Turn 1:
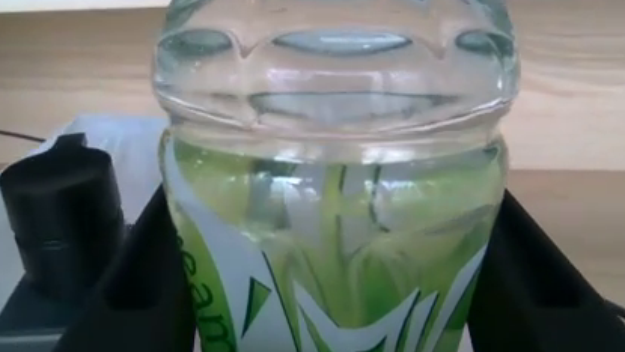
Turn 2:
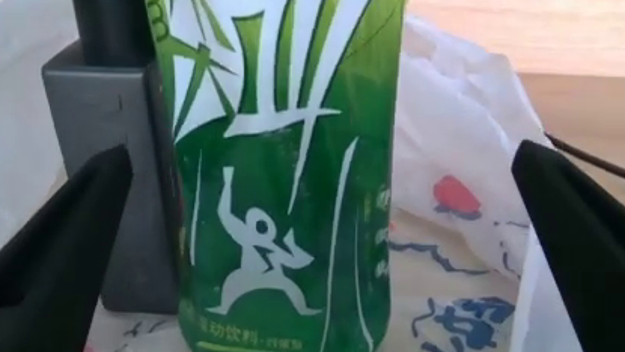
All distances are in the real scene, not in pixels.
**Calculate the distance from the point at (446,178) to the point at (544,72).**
24.5 cm

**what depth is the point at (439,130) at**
24.0 cm

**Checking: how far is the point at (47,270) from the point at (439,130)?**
19.5 cm

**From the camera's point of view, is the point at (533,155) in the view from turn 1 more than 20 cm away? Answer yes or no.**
Yes

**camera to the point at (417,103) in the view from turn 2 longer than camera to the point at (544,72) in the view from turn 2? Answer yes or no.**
No

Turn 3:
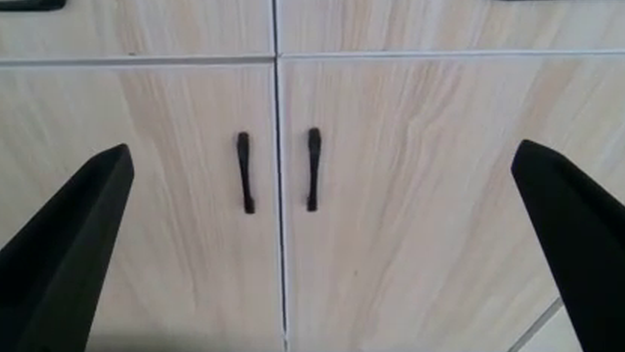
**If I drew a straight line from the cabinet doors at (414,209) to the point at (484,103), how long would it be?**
17.7 cm

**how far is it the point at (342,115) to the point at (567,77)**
19.2 cm

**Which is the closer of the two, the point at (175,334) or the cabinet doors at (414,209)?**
The cabinet doors at (414,209)

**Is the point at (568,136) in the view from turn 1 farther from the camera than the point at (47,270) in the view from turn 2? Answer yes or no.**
Yes

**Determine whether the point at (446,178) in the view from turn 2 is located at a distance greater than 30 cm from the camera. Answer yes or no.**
No

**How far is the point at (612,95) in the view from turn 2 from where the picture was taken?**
37.9 cm

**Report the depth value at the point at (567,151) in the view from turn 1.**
41.4 cm

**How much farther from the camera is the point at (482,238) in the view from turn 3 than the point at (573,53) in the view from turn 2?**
23.2 cm

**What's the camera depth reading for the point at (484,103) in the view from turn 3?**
43.9 cm

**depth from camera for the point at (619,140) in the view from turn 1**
40.7 cm

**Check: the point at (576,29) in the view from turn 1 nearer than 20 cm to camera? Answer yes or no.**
No

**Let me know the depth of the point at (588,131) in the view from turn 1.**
40.6 cm

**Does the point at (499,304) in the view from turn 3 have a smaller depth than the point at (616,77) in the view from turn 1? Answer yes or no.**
No

